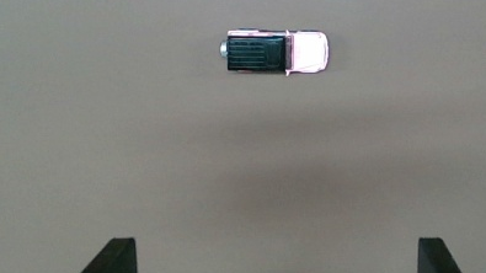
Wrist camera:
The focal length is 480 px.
**Question:** How big is the gap between the gripper tips and the pink jeep toy at (277, 52)?
a: 42.1 cm
b: 65.7 cm
**Answer:** a

